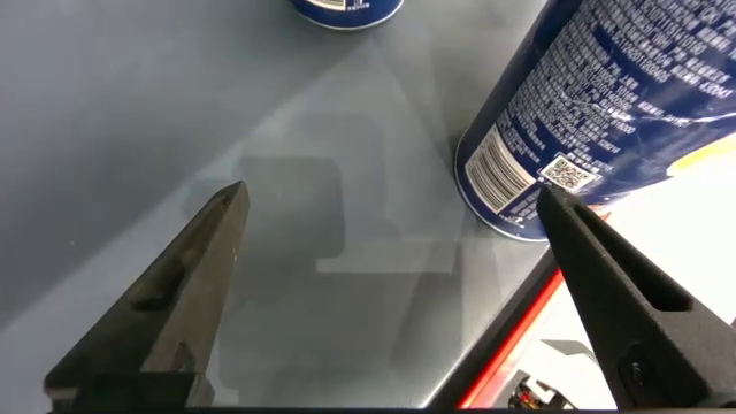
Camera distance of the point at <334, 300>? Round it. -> 6 inches.
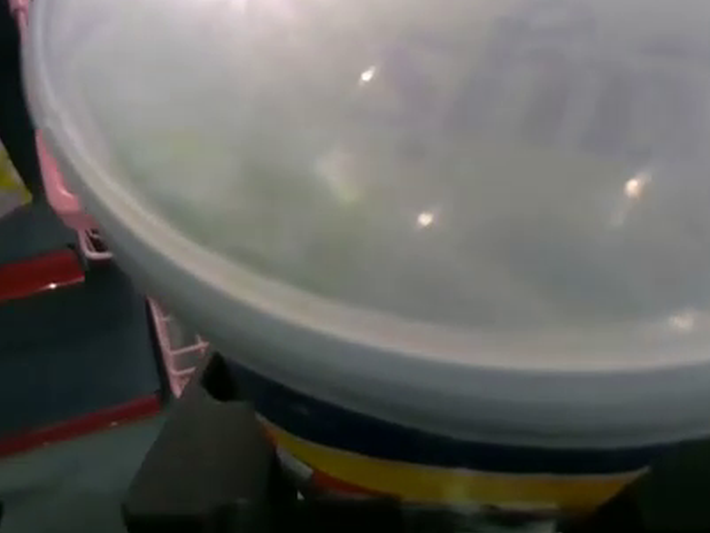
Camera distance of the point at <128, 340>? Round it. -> 39 inches.
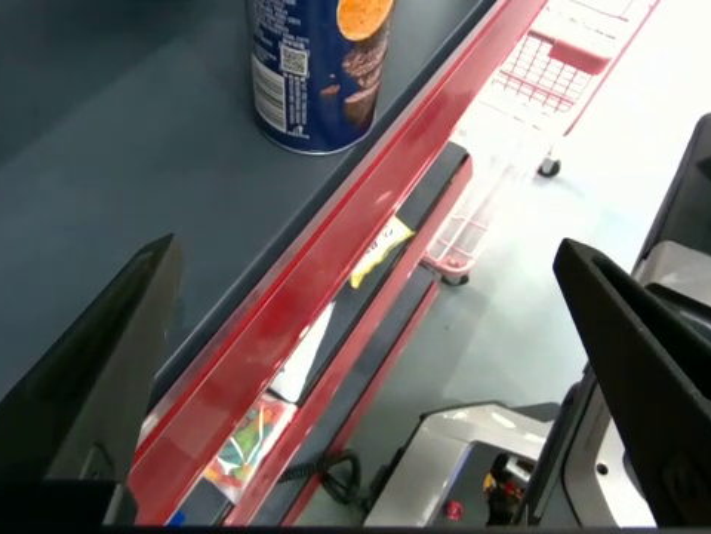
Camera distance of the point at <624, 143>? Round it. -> 63 inches.
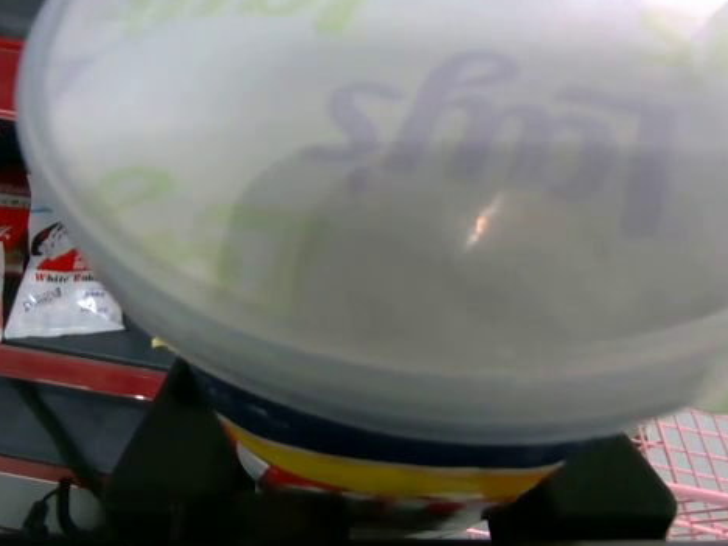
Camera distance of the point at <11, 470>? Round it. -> 35 inches.
